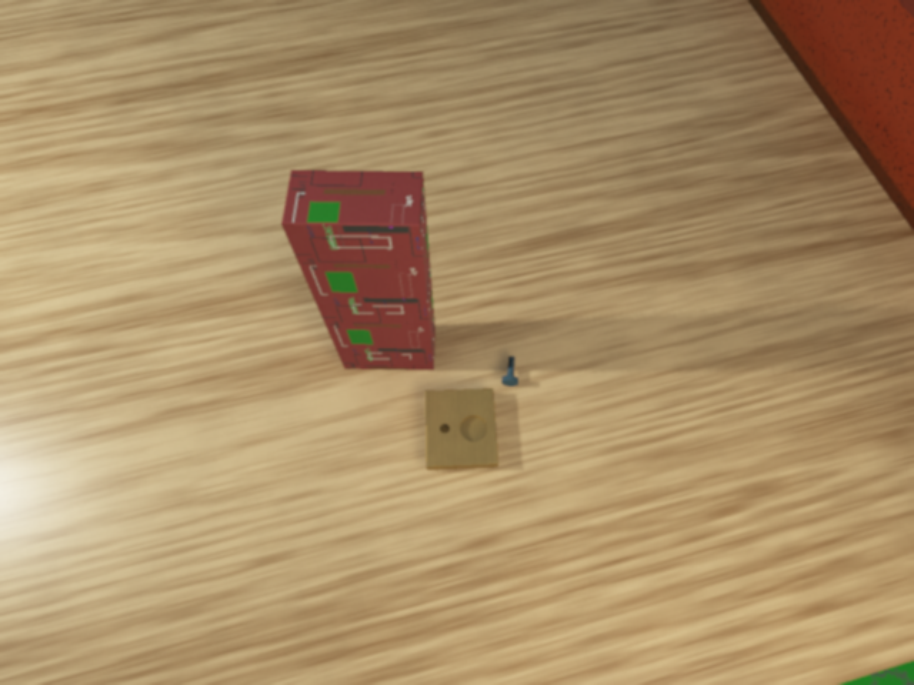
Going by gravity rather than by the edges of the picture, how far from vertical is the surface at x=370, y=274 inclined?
0°
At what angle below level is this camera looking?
64°
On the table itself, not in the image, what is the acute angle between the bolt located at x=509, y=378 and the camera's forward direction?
6°
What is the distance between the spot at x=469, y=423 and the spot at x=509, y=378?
0.050 metres
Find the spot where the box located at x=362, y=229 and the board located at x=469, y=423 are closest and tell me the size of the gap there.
0.023 metres
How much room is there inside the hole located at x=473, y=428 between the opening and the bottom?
0.004 metres
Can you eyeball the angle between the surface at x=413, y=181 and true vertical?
89°
